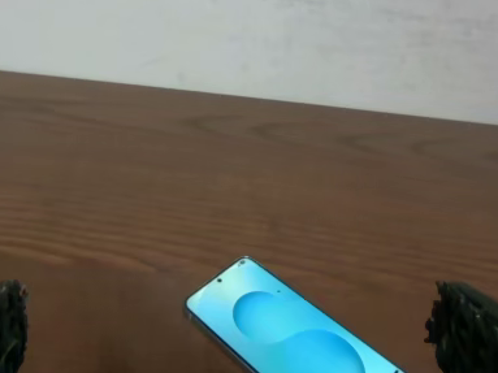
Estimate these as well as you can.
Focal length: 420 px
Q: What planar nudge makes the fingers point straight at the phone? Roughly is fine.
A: Right 5 centimetres, down 15 centimetres.
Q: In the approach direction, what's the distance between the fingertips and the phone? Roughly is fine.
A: 11 centimetres.
